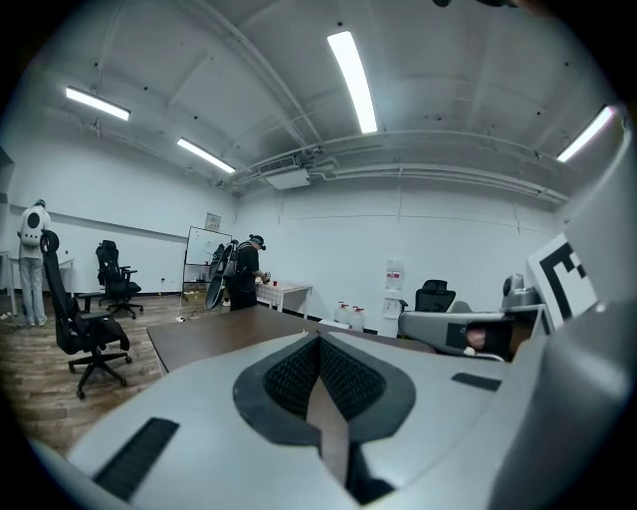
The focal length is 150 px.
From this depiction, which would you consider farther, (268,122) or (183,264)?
(183,264)

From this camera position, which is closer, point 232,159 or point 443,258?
point 443,258

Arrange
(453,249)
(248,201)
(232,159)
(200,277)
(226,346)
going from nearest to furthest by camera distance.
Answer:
(226,346)
(453,249)
(232,159)
(200,277)
(248,201)

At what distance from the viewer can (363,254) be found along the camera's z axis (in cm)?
282.4

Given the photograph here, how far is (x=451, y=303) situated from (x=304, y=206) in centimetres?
338.6

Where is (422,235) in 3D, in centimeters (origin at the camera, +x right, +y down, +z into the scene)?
(190.3, -37.1, 240.3)

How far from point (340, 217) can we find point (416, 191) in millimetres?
1617

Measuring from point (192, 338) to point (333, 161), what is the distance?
3194 mm

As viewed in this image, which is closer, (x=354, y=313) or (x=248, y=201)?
(x=354, y=313)

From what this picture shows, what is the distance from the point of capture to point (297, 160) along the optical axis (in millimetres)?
2665

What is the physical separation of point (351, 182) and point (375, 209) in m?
0.84

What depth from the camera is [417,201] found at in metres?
2.48

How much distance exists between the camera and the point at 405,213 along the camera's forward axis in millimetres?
2566

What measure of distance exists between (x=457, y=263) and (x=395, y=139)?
98.75 inches

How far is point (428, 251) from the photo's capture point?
7.667 ft

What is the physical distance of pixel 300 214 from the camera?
139.45 inches

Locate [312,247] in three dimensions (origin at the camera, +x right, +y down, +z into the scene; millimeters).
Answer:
(-126, -186, 3301)

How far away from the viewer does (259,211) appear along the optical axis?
4.16 metres

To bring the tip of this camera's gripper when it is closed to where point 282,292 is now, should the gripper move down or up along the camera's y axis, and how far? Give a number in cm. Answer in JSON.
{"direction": "down", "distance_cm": 49.6}

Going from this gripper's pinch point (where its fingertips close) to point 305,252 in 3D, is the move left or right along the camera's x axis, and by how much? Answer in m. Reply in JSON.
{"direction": "left", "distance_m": 0.292}

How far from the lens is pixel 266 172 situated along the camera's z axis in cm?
297.6

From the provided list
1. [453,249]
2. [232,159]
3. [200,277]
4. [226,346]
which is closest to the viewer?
[226,346]

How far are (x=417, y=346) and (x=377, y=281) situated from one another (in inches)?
80.60

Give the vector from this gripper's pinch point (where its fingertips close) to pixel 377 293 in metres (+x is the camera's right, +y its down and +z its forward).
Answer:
(1.104, 0.641, 2.529)

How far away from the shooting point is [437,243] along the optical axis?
89.67 inches

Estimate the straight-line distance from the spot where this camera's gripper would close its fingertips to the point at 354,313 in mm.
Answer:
2609

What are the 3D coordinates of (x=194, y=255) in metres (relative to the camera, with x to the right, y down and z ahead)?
(-3.267, -0.013, 3.349)
